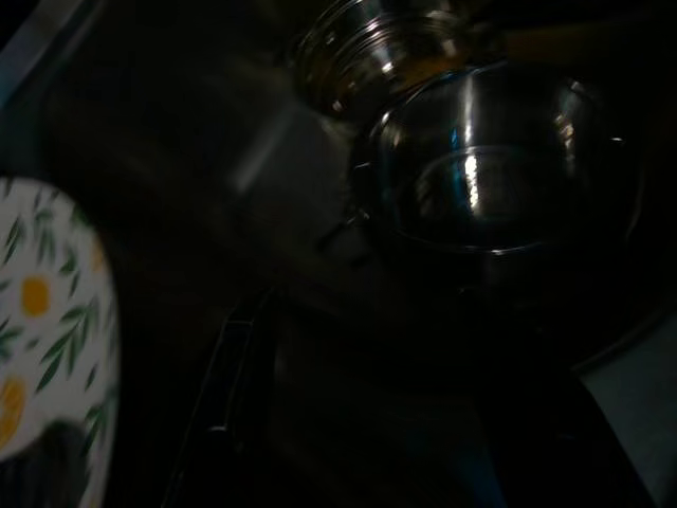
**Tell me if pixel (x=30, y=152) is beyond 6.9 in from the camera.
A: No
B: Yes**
B

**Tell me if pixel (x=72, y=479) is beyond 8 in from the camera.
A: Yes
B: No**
B

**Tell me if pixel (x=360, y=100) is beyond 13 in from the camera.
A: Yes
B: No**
A

